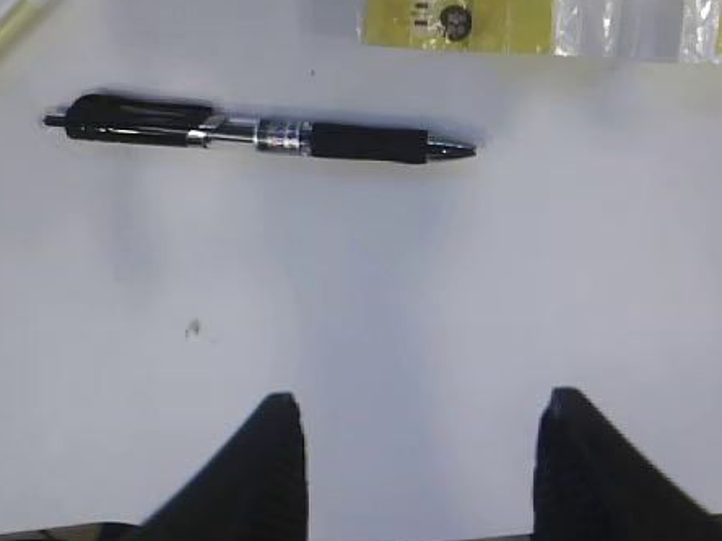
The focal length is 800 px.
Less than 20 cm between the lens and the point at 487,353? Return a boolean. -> false
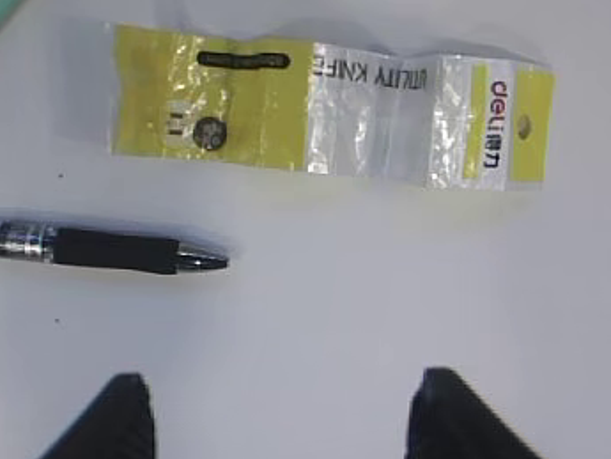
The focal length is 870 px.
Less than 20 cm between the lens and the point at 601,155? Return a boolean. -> false
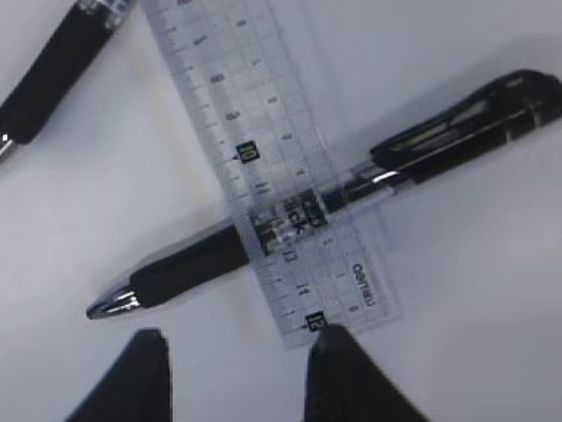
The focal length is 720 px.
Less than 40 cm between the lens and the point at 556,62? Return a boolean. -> true
